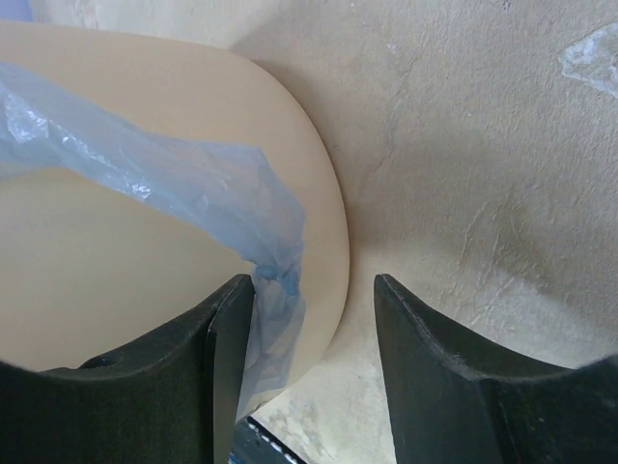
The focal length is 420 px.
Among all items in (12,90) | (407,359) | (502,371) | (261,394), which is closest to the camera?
(502,371)

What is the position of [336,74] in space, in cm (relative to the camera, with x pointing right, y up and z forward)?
(1.2, 7.1, 19.1)

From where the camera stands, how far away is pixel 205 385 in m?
0.091

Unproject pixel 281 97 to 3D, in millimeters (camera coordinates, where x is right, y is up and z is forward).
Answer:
(-13, 63, 197)

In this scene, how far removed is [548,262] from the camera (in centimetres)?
13.7

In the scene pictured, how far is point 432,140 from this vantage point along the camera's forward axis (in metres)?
0.161

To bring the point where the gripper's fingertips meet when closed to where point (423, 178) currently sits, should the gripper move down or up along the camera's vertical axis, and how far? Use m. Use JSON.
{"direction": "up", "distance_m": 0.039}

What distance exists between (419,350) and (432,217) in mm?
94

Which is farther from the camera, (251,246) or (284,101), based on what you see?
(284,101)

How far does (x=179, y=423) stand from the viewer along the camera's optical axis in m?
0.073

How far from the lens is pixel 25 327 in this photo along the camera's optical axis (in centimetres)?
12.3

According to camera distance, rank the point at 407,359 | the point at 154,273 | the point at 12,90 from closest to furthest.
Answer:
the point at 407,359 → the point at 12,90 → the point at 154,273

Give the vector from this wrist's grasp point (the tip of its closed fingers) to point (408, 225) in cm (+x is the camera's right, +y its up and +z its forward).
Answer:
(4.2, 2.0, 3.0)

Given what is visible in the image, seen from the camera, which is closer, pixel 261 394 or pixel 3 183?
pixel 3 183

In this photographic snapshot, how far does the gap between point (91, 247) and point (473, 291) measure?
137 mm

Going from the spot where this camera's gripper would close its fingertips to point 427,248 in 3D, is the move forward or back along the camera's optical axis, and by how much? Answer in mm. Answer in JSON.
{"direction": "forward", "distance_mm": 25}

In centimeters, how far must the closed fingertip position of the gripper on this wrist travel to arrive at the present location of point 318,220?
4.2

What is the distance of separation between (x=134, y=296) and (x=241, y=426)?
10.98 inches

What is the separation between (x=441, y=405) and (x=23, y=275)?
0.119 metres

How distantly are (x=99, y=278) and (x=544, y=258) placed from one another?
144mm

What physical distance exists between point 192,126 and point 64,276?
0.217ft

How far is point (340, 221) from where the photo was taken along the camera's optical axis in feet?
0.648

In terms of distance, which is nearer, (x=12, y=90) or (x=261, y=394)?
(x=12, y=90)

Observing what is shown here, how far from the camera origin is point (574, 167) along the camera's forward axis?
0.125 m

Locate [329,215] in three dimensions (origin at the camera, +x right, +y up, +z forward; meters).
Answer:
(0.009, 0.008, 0.191)

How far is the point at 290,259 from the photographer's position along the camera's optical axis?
0.501 feet

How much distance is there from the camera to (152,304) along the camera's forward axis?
14.0cm
